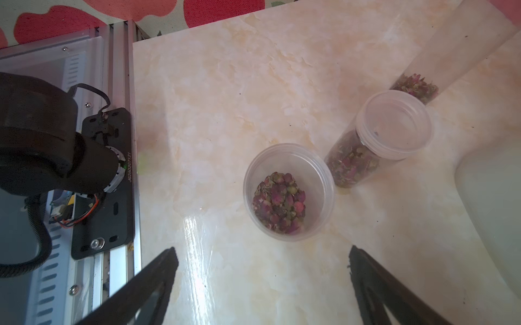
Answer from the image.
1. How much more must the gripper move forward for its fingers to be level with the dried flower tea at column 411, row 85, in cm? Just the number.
20.6
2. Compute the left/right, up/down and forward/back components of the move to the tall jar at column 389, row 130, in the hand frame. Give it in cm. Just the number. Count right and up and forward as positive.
(10.2, 4.0, 7.9)
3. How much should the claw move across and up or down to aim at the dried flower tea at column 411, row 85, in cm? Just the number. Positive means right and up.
(20.5, 5.8)
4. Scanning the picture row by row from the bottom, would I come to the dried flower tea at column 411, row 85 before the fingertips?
no
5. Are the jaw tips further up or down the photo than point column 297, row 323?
up
